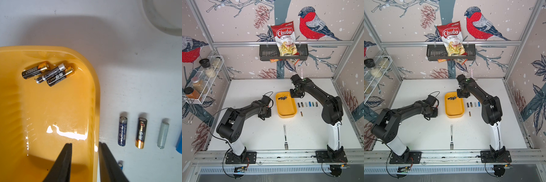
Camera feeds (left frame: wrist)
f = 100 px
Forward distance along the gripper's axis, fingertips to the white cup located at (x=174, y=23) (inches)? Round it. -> ~4 inches
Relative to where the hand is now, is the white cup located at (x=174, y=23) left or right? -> right
